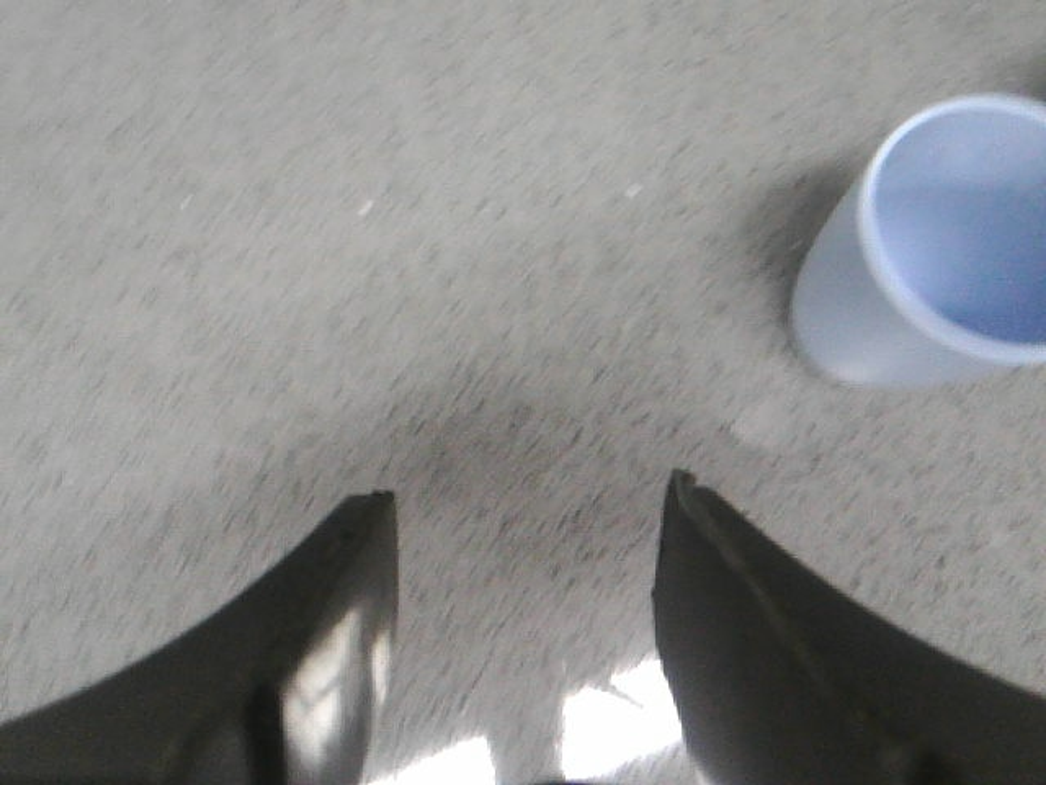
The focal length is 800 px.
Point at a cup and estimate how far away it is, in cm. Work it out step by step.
Location: (899, 322)
Edge pixels: (918, 113), (918, 385)
Span in the image = 385 - 113 = 272 px
Physical span: about 8.2 cm
Depth = focal length * physical span / span in the image = 800 * 8.2 / 272 = 24.1 cm
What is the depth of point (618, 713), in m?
0.289
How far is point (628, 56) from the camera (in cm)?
35.2
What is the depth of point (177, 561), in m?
0.302
